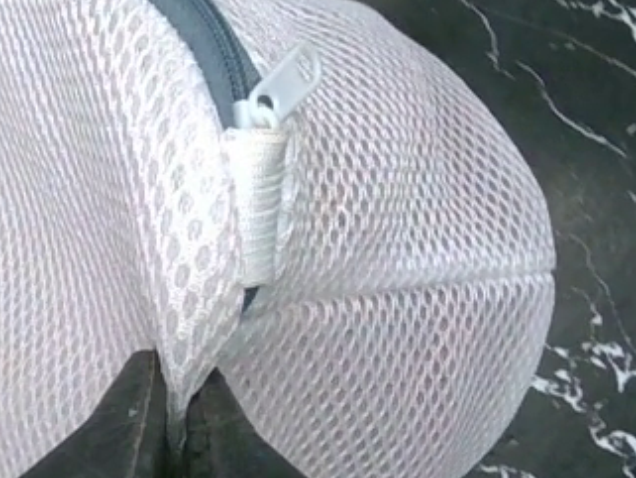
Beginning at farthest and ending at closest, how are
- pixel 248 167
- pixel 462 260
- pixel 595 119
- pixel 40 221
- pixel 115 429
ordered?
pixel 595 119, pixel 462 260, pixel 40 221, pixel 248 167, pixel 115 429

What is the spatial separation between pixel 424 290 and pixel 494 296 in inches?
0.98

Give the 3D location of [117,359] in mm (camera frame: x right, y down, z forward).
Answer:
(-37, 22, 153)

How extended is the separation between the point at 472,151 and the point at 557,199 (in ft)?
0.459

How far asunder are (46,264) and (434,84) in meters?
0.102

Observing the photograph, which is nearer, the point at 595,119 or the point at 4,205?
the point at 4,205

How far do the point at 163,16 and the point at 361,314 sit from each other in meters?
0.072

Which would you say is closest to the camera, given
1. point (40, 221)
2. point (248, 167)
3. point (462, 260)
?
point (248, 167)

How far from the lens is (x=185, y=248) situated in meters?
0.124

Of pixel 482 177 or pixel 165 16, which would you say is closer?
pixel 165 16

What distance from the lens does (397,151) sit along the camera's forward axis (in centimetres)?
18.4

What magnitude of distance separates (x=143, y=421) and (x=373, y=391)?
0.080 m

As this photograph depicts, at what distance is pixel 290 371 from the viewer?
0.162m

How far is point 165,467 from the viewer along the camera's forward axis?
4.54 inches

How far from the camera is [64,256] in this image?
160 mm

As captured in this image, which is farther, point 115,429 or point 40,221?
point 40,221

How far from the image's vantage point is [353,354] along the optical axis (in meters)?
0.175

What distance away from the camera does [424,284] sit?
0.618 feet

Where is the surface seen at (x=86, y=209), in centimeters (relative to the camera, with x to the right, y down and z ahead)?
(-4.3, -0.5, 15.3)

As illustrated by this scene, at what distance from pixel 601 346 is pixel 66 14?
0.259 m

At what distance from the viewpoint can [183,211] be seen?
0.409 ft

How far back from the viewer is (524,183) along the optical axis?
225 millimetres

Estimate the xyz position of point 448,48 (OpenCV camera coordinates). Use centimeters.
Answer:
(4.7, -7.1, 33.5)
